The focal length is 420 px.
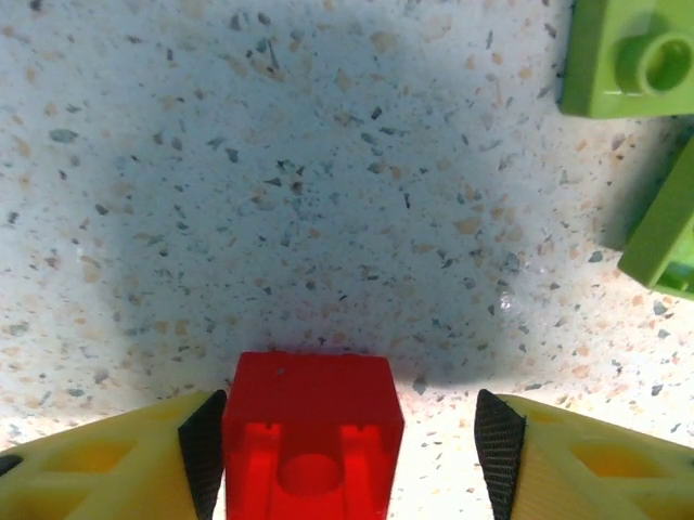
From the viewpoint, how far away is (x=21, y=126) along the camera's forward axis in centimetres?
7.2

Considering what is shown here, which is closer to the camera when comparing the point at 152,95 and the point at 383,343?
the point at 152,95

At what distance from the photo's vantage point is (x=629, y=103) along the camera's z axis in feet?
0.226

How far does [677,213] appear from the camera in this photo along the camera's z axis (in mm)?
76

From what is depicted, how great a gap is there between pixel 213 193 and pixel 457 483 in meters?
0.099

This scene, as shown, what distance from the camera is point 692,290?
7.9 centimetres

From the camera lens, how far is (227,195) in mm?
80

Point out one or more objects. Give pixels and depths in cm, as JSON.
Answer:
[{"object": "small red lego", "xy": [312, 433], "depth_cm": 7.4}]

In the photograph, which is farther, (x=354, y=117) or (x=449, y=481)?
(x=449, y=481)

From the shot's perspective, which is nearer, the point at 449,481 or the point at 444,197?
the point at 444,197

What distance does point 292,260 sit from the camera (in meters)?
0.086

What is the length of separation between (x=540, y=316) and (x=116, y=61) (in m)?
0.098

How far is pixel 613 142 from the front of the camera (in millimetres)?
81

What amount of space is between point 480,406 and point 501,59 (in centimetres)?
6.9

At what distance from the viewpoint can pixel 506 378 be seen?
0.102 meters

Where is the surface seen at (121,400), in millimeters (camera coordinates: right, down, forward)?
(-52, 32, 96)

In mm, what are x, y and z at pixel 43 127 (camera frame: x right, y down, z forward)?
(-53, -23, 73)

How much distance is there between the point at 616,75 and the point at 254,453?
3.47 inches
